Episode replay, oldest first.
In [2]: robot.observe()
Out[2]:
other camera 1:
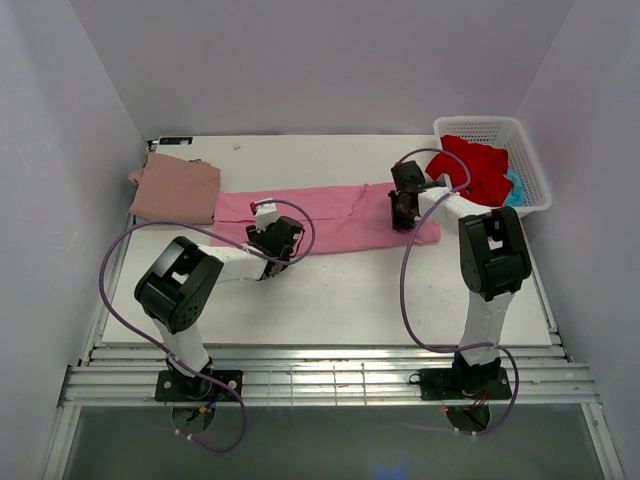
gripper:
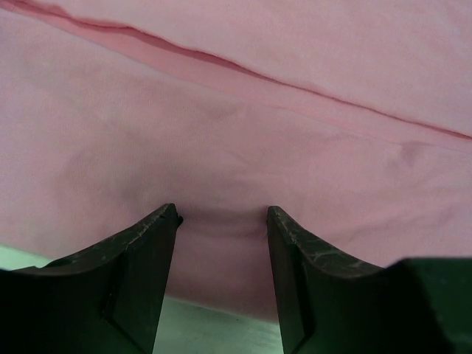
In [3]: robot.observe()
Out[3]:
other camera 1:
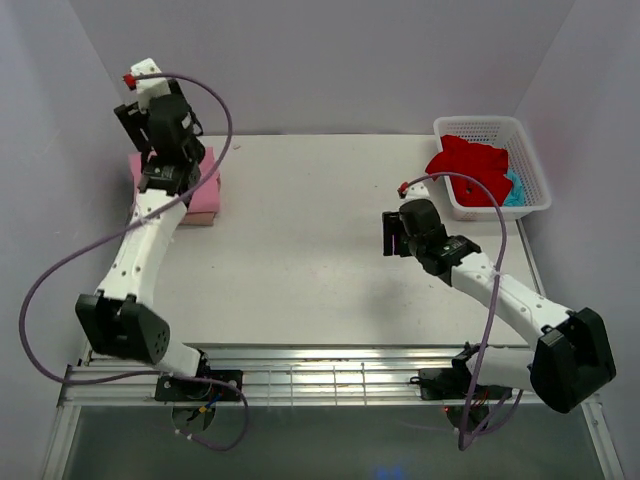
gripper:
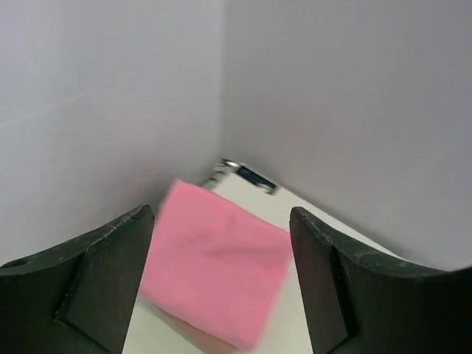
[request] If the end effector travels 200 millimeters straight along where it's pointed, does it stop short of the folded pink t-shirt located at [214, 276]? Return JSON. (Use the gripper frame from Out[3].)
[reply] {"answer": false}
